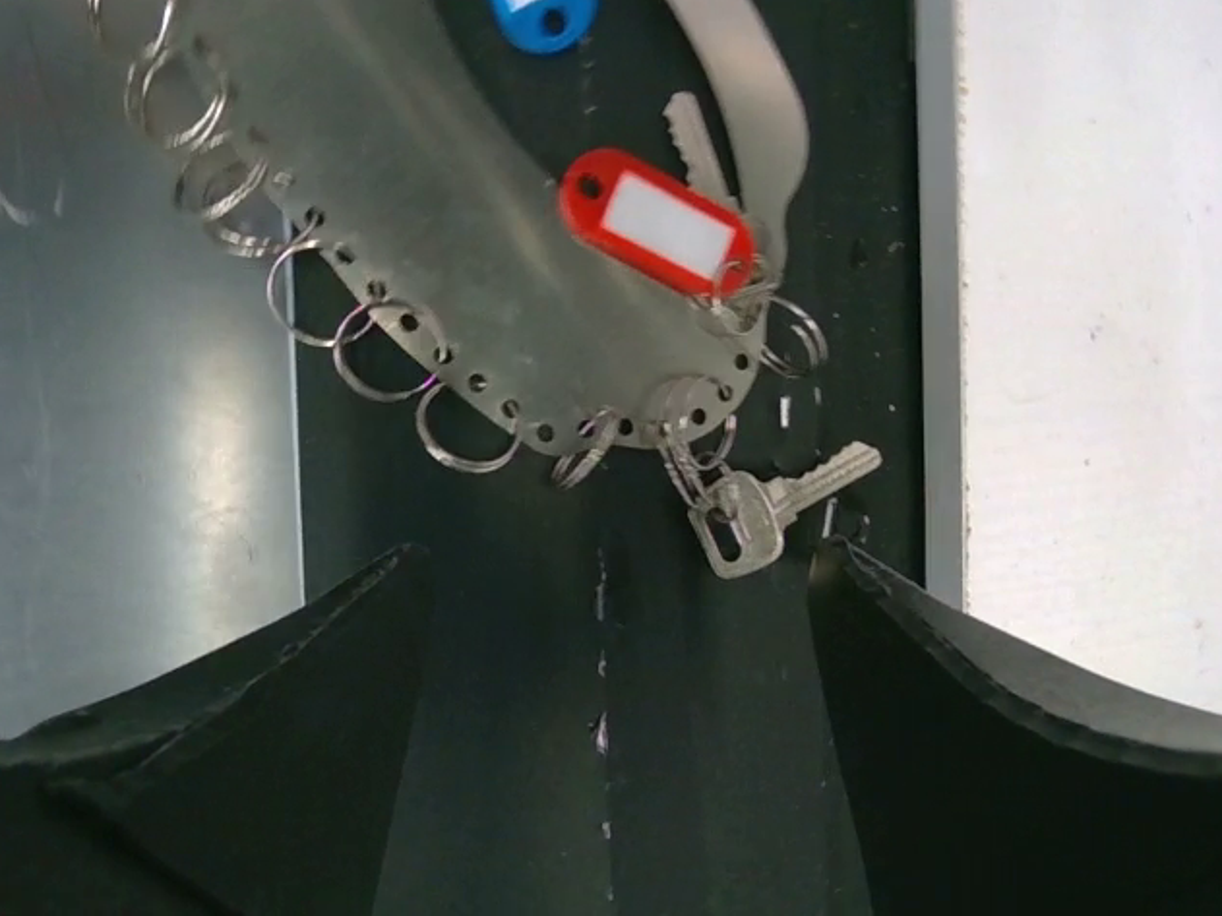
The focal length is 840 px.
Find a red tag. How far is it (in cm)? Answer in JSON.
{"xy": [634, 213], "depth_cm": 17.5}
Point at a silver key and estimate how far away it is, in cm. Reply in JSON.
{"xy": [690, 136], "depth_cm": 20.0}
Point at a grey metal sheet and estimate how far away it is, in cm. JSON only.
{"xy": [53, 527], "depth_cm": 17.3}
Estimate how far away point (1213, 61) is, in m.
0.238
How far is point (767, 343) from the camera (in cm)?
20.9
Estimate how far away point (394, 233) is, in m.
0.184
